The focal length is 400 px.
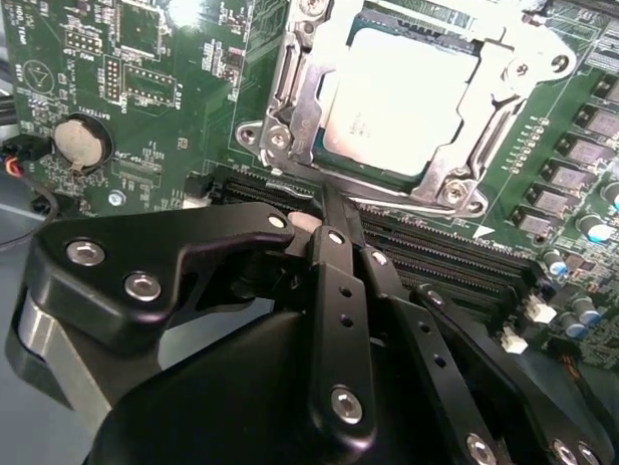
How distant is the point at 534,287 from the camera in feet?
0.533

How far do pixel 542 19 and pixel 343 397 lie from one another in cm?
12.9

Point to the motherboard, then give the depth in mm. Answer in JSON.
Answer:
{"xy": [157, 84], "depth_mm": 150}

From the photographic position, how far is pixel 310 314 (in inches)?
3.29

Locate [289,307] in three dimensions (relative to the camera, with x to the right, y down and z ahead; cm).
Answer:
(-0.5, 1.9, 10.0)

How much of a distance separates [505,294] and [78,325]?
0.169m

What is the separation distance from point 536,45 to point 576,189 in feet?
0.191

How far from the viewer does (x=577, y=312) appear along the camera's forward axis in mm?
177

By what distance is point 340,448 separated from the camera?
0.059m

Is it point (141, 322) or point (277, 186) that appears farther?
point (277, 186)

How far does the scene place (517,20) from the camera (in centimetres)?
12.4

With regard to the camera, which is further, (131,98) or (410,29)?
(131,98)

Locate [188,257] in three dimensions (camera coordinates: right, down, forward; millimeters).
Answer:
(-26, 5, 83)

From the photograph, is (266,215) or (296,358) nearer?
(296,358)

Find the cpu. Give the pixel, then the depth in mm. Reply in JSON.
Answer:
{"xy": [405, 98], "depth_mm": 135}

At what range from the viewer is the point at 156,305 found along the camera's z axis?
2.65 inches

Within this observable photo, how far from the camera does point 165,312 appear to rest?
6.7 cm

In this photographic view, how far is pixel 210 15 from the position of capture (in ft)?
0.443

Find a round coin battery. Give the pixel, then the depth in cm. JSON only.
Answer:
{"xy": [80, 144], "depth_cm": 16.0}

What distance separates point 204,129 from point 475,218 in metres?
0.116
